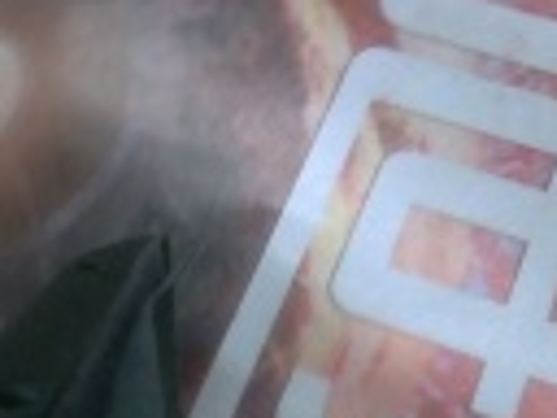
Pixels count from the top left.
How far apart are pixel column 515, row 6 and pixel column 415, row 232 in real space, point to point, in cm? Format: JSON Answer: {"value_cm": 3.0}
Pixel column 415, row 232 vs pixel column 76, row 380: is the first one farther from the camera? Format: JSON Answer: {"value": true}
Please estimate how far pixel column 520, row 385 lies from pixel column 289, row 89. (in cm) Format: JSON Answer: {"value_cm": 4.2}
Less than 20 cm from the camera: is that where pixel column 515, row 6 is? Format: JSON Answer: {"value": true}
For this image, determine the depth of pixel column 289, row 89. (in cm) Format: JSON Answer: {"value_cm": 10.8}
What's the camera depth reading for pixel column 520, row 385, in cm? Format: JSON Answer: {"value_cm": 8.9}
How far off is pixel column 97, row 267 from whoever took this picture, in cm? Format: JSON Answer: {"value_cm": 8.8}
